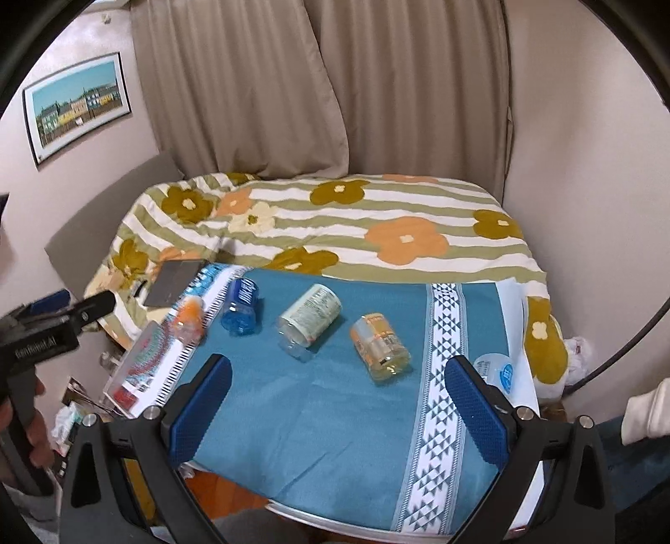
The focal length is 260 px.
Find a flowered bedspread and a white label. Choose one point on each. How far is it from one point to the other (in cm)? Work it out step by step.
Flowered bedspread: at (394, 229), depth ≈ 91.5 cm
White label: at (317, 309), depth ≈ 38.3 cm
Offset across the image ≈ 34.2 cm
Depth offset = 91.5 − 38.3 = 53.2 cm
Total distance = √(offset across the image² + depth offset²) = √(34.2² + 53.2²) = 63.2 cm
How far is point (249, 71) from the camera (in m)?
1.002
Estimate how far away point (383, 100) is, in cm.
108.8
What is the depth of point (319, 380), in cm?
35.9
